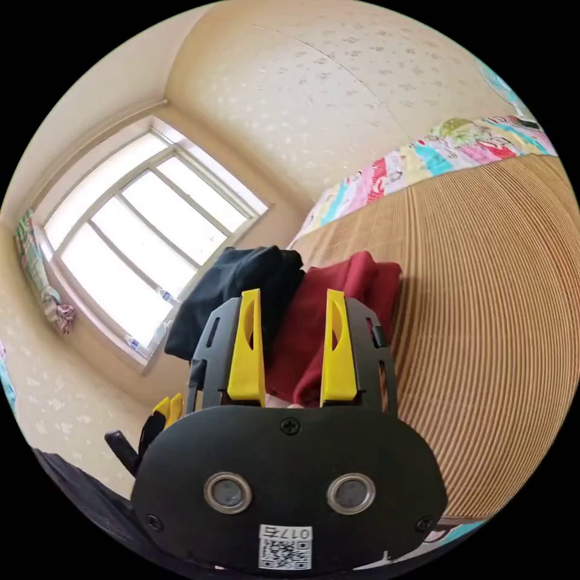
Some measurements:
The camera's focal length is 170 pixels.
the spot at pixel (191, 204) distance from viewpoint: 1427 mm
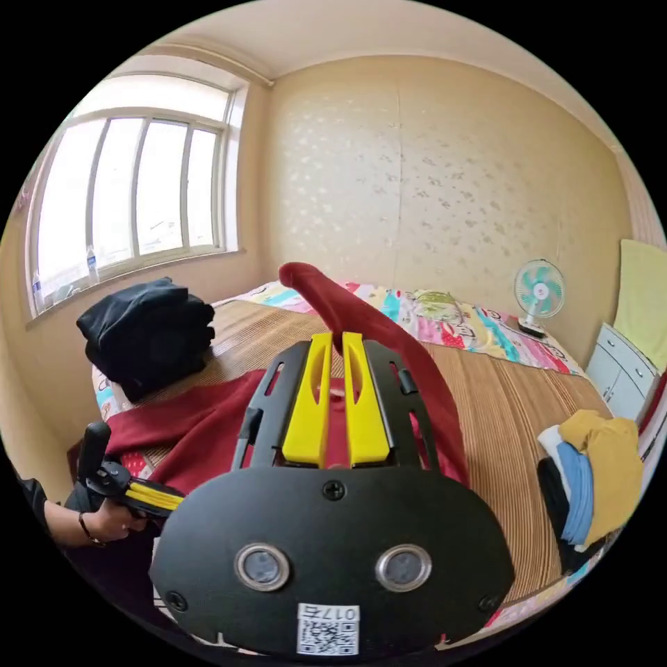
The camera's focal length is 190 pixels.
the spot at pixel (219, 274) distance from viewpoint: 1516 mm
